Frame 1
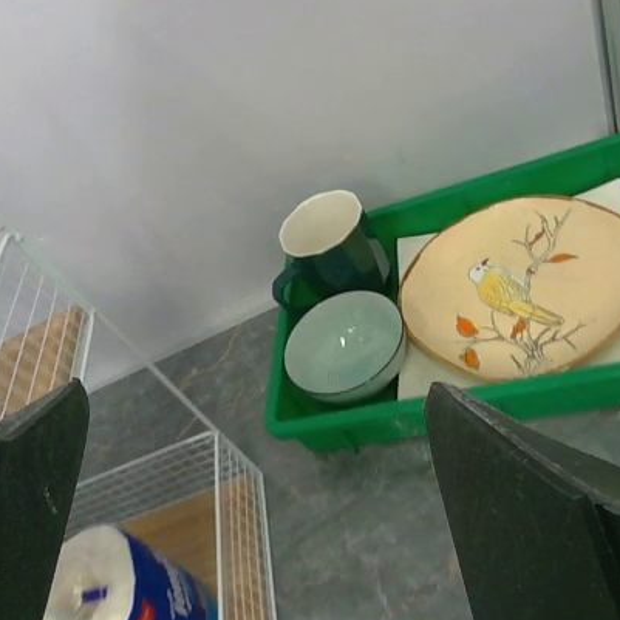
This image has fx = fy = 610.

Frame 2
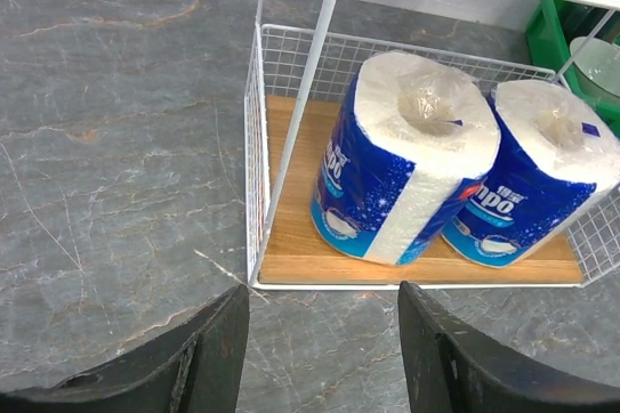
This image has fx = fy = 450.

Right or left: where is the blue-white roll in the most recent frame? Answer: right
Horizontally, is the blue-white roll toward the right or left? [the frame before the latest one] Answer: left
